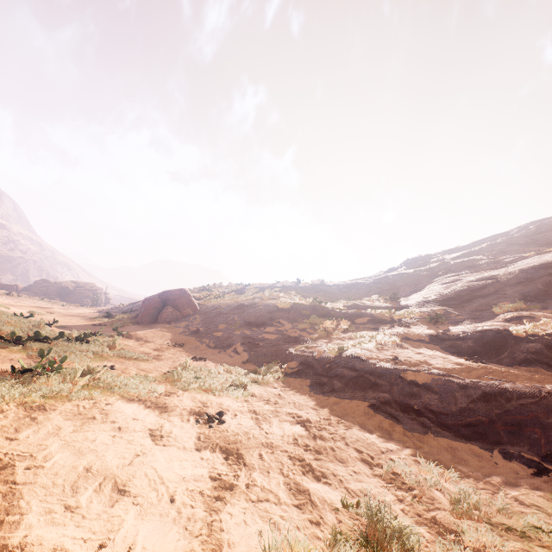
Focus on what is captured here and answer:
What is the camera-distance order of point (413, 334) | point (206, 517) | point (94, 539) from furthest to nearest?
1. point (413, 334)
2. point (206, 517)
3. point (94, 539)

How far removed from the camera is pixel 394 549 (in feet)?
7.22

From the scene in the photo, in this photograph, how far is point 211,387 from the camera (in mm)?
6367

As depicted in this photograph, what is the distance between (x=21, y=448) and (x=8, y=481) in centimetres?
58

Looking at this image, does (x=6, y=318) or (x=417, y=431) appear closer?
(x=417, y=431)

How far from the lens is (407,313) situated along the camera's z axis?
12.5 m

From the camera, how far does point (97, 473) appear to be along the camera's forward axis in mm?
2555

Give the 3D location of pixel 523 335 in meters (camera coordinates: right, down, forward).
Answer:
(6.84, 1.64, 7.64)

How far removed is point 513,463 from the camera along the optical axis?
4.02 metres

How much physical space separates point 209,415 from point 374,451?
2.70 metres

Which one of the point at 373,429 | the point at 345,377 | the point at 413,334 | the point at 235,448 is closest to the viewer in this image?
the point at 235,448

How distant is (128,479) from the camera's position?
2586 millimetres

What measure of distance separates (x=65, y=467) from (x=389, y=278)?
27.6 meters

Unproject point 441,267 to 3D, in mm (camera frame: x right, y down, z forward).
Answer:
(14437, -716, 24125)

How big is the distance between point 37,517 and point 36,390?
313 cm

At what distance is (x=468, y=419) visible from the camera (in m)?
5.05

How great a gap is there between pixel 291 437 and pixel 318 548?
2329mm

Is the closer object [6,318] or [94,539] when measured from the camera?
[94,539]

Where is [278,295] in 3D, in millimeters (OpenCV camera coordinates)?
(157, 1412, 20078)

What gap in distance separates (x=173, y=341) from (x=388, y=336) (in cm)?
921

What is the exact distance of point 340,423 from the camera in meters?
5.16

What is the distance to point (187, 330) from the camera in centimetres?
1472
